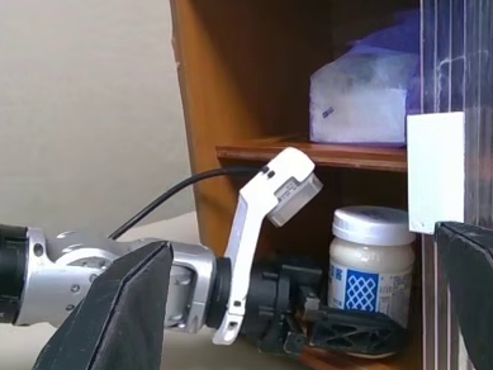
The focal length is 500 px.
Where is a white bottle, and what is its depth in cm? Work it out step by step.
Position in the image: (371, 256)
Edges: (329, 259), (412, 269)
Apparent size = √((412 - 329)² + (269 - 259)²) = 84 px
Actual size ≈ 5.0 cm
Depth = focal length × actual size / apparent size = 500 × 5.0 / 84 = 29.8 cm
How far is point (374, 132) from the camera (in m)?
0.299
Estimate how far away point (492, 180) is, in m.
0.229
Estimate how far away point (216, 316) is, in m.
0.300
